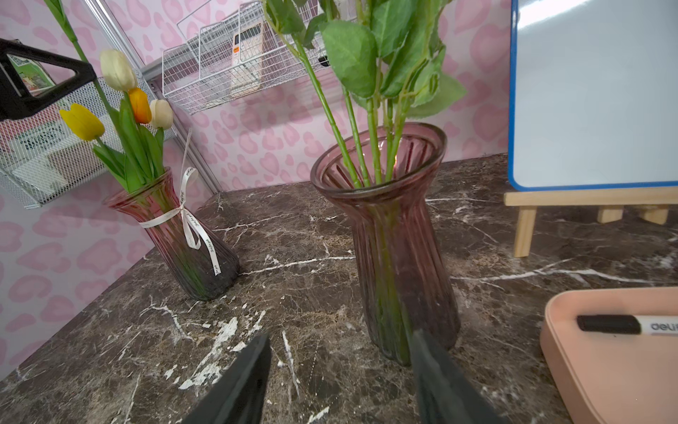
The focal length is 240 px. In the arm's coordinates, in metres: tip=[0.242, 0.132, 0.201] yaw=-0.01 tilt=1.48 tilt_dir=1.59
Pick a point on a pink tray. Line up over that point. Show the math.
Pink tray: pixel (615, 373)
Spot straight below the gripper: below the picture
Offset right in the picture ~ 0.184 m
Offset up in the picture ~ 0.052 m
Picture right, in the arm's axes = (cos(yaw), sin(yaw)) = (cos(-0.01), sin(-0.01)) = (1.000, -0.010)
Picture up, in the arm's axes = (-sin(yaw), cos(yaw)) = (0.010, 1.000)
Move = offset right * picture right + offset up * picture up = 0.184 * (1.000, -0.010) + 0.052 * (0.010, 1.000) = (0.185, 0.050) m
Target = tip + move = (0.242, 0.132) + (0.185, 0.050) = (0.427, 0.182) m
Distance to move = sqrt(0.185**2 + 0.050**2) = 0.192 m
Lined up to begin with (within 0.02 m)? 0.192 >= 0.02, so no
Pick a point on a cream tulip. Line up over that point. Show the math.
Cream tulip: pixel (116, 68)
Spot straight below the gripper: below the picture
Offset right in the picture ~ -0.245 m
Offset up in the picture ~ 0.291 m
Picture right, in the arm's axes = (cos(yaw), sin(yaw)) = (cos(-0.01), sin(-0.01)) = (1.000, -0.010)
Picture up, in the arm's axes = (-sin(yaw), cos(yaw)) = (0.010, 1.000)
Move = offset right * picture right + offset up * picture up = -0.245 * (1.000, -0.010) + 0.291 * (0.010, 1.000) = (-0.242, 0.293) m
Target = tip + move = (0.242, 0.132) + (-0.242, 0.293) = (0.000, 0.425) m
Distance to move = sqrt((-0.242)**2 + 0.293**2) = 0.380 m
Lined up to begin with (within 0.02 m)? 0.380 >= 0.02, so no
